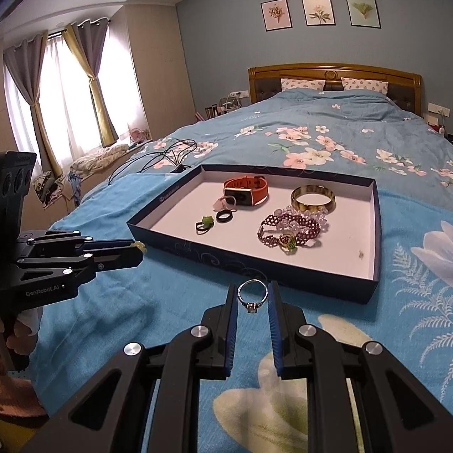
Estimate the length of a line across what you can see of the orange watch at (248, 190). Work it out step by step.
Physical size: about 6.3 cm
Opposite edges: (223, 190), (268, 190)
Size in the image = 268 - 223 = 45 px
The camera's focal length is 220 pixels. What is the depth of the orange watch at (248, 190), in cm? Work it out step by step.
Distance from the camera = focal length * physical size / size in the image = 220 * 6.3 / 45 = 30.8 cm
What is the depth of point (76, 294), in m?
0.110
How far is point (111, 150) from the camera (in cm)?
183.4
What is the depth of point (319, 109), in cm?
116.2
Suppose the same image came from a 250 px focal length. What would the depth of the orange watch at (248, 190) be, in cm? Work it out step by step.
Distance from the camera = focal length * physical size / size in the image = 250 * 6.3 / 45 = 35.0 cm
